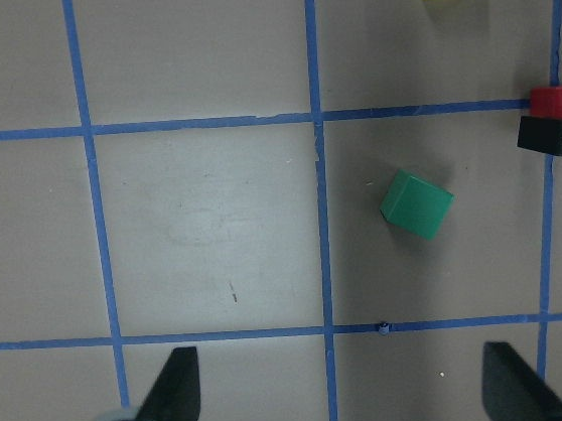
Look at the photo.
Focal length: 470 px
If you want to line up with the red block, is it a left or a right move? Answer in JSON. -> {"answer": "right"}
How far forward is the red block, measured from the fingertips along where the gripper points in centimetres? Answer in JSON. -> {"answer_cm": 28.7}
